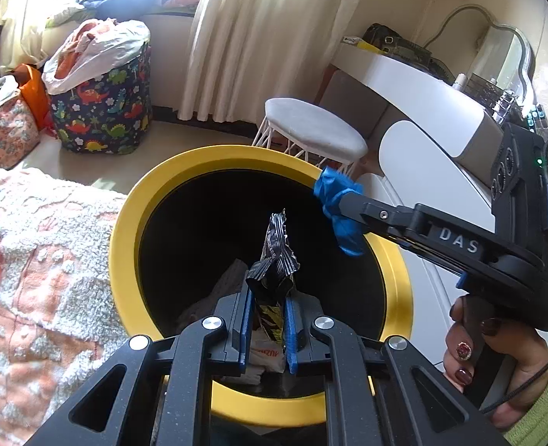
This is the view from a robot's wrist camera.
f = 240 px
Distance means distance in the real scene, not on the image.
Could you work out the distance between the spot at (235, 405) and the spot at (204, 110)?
Close to 47.2 inches.
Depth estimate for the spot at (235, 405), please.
Somewhere near 3.8 inches.
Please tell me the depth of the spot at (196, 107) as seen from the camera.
Close to 41.4 inches.
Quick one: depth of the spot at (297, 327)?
Looks like 3.1 inches.
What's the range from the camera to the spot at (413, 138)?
About 19.7 inches.
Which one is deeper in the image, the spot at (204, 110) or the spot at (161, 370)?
The spot at (204, 110) sits farther back.
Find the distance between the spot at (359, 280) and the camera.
It's roughly 10.1 inches from the lens.
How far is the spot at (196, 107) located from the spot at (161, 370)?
The distance is about 48.2 inches.
